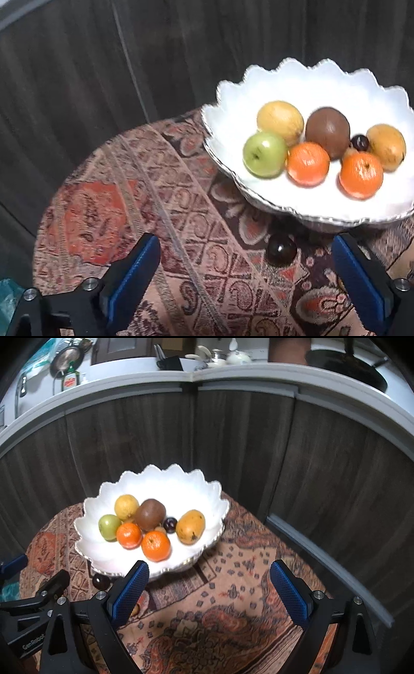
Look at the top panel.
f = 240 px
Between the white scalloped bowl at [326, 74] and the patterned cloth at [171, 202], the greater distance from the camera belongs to the white scalloped bowl.
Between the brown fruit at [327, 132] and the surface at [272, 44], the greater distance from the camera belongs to the surface at [272, 44].
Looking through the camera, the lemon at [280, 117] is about 0.254 metres away.
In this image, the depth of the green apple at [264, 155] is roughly 0.233 metres.
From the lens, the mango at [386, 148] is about 0.210 metres away.
